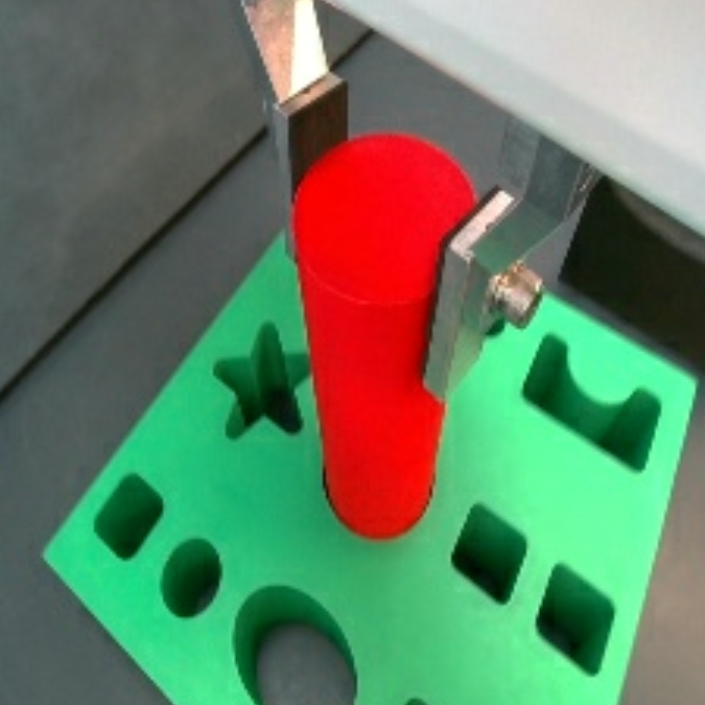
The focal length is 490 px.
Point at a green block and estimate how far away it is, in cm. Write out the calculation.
Location: (502, 625)
Opposite edges: (105, 471), (641, 601)
Apparent span = sqrt((641 - 105)**2 + (601 - 471)**2) = 552 px
Actual span ~ 24.5 cm
Depth = focal length * actual span / apparent span = 490 * 24.5 / 552 = 21.7 cm
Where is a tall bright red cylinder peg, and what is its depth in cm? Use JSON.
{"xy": [371, 220], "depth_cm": 13.2}
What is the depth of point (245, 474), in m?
0.233
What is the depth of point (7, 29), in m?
0.292
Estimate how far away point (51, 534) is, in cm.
27.6
